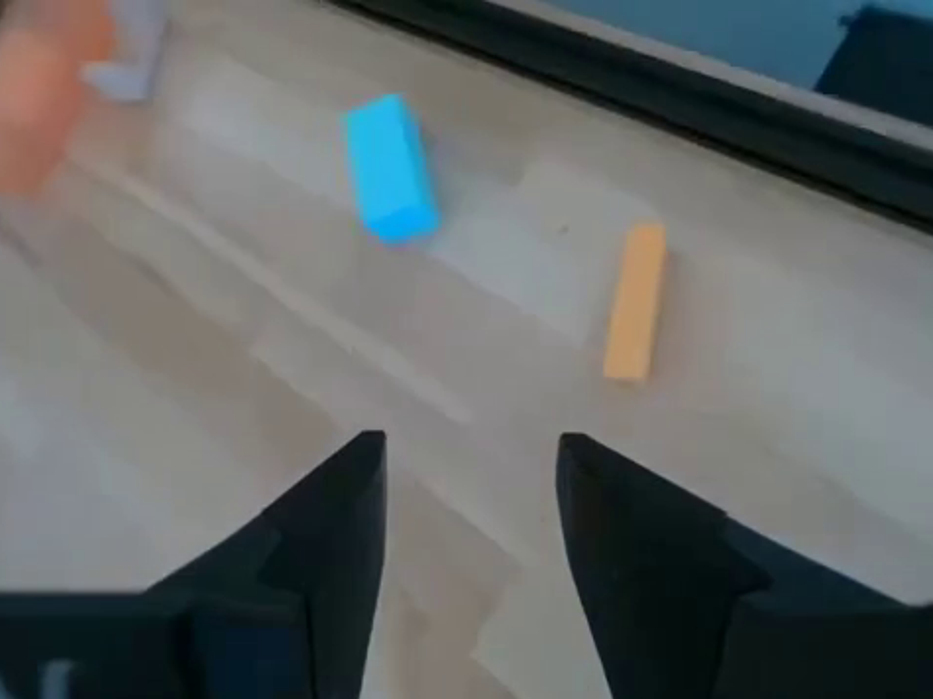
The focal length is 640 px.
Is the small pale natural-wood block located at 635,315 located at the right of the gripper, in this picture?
yes

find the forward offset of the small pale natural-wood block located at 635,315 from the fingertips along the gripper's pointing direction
5.7 inches

